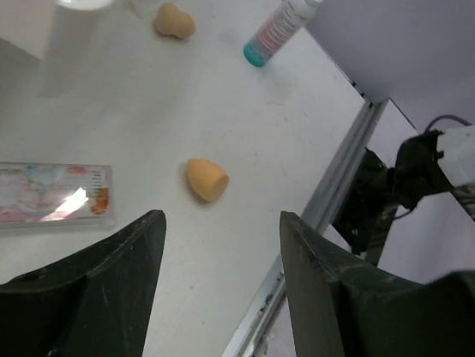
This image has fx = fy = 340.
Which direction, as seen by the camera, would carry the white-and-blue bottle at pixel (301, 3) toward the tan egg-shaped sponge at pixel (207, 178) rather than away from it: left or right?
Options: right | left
left

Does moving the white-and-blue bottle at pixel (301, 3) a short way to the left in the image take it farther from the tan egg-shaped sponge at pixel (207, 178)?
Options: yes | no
no

